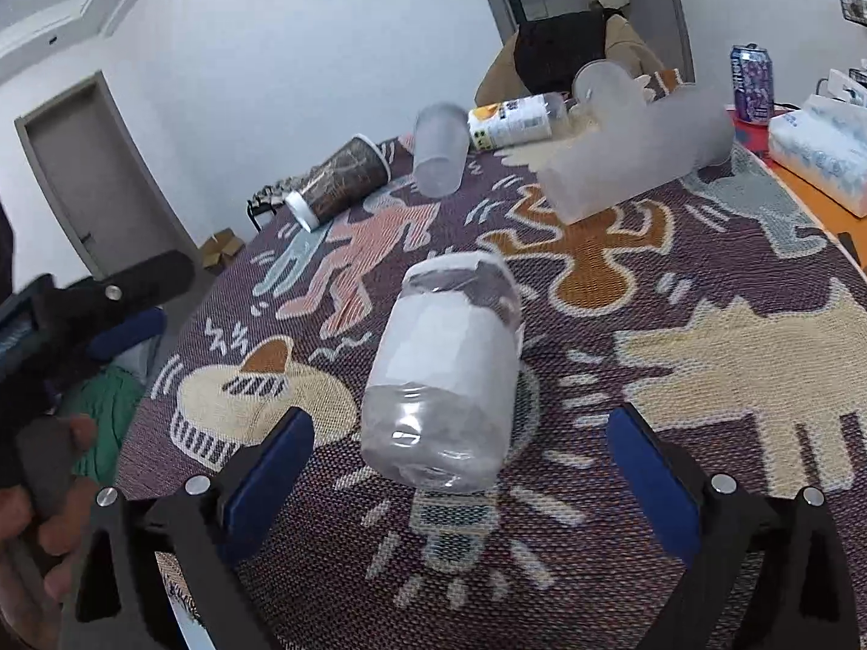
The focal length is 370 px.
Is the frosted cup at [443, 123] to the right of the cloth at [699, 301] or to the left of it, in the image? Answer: left
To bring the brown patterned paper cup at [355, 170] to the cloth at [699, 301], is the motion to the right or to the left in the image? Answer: right
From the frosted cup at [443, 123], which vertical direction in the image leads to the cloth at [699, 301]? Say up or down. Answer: down
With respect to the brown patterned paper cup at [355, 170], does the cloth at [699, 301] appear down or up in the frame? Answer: down
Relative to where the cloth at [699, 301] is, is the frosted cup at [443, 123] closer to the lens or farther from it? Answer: farther
